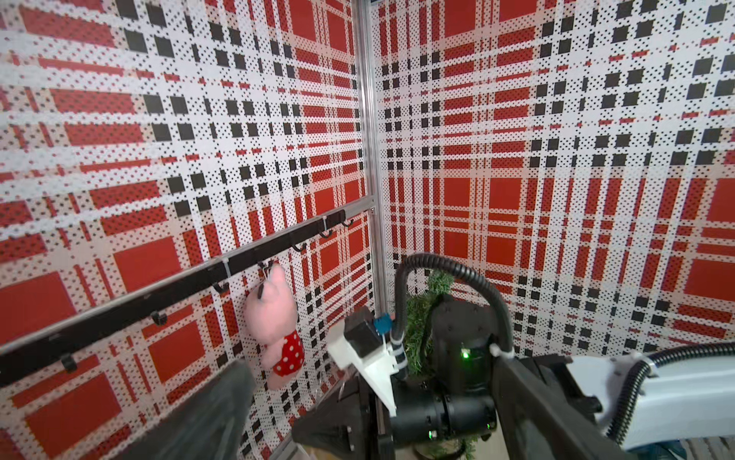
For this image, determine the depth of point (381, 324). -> 9.7 inches
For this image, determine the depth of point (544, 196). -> 22.9 inches
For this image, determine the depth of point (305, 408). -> 27.9 inches
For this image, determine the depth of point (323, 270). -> 27.1 inches
